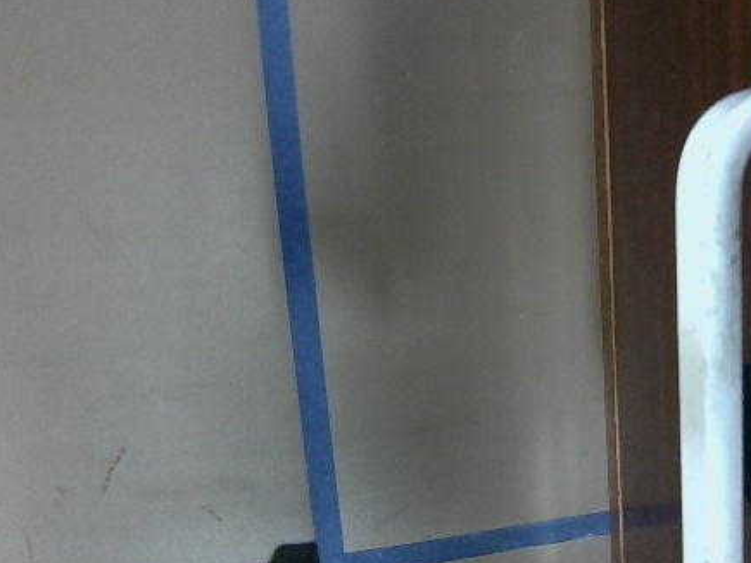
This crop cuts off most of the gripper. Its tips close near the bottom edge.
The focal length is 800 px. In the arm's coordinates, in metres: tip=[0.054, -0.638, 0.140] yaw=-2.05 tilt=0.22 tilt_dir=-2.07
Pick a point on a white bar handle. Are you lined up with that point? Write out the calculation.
White bar handle: at (712, 370)
Where the gripper would land: (448, 380)
Gap right in the picture ≈ 0.023 m
Gap up in the picture ≈ 0.040 m
Picture right, in the arm's axes = (cos(yaw), sin(yaw)) = (cos(-2.05), sin(-2.05)) = (-0.461, -0.887)
Picture up, in the arm's axes = (-sin(yaw), cos(yaw)) = (0.887, -0.461)
Move = gap right · picture right + gap up · picture up = 0.023 · (-0.461, -0.887) + 0.040 · (0.887, -0.461) = (0.025, -0.039) m
Goal = tip + move = (0.054, -0.638) + (0.025, -0.039) = (0.079, -0.677) m
Distance to move = √(0.025² + (-0.039)²) = 0.046 m
Lined up (within 0.02 m)? 0.046 ≥ 0.02, so no
